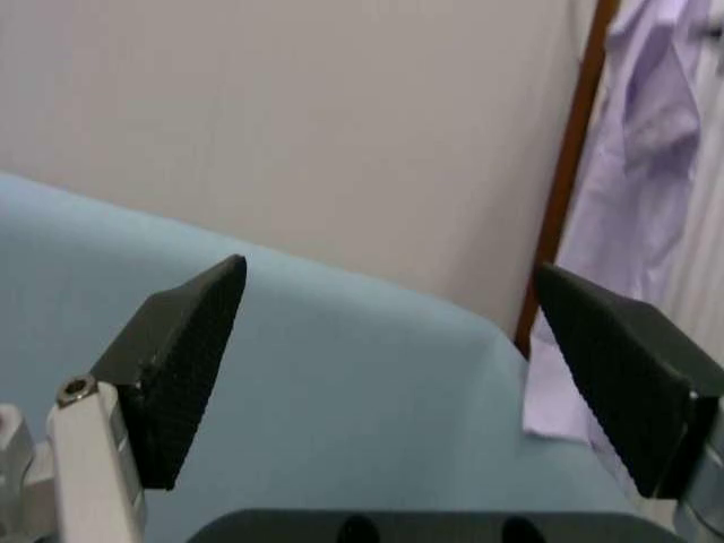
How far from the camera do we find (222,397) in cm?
54.4

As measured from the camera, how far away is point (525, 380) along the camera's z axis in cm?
70.7

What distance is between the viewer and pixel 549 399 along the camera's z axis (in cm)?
65.9

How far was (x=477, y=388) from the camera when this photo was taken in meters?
0.75

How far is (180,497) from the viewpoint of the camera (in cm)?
53.8

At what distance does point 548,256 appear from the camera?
812 millimetres

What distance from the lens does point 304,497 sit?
63.4cm

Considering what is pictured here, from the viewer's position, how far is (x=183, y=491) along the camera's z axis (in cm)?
53.8
